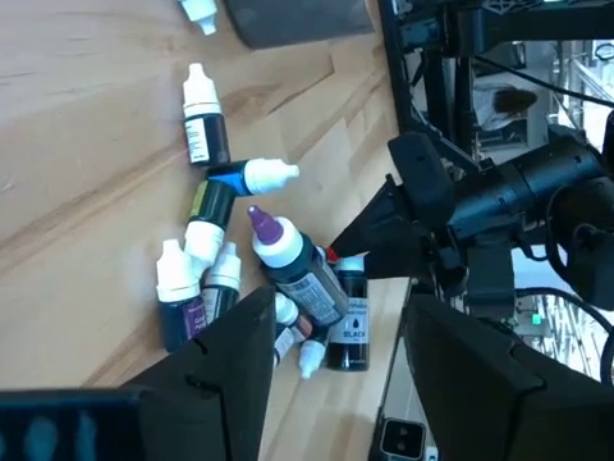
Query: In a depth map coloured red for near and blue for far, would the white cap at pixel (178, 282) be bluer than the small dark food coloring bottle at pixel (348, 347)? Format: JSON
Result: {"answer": "no"}
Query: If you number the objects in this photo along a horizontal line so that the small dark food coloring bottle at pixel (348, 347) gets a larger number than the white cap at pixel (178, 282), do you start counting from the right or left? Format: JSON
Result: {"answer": "left"}
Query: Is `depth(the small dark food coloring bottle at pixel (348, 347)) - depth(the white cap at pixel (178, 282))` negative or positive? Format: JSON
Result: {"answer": "positive"}
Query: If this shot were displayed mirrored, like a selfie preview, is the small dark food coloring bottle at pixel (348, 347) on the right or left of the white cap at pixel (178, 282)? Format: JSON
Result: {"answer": "left"}
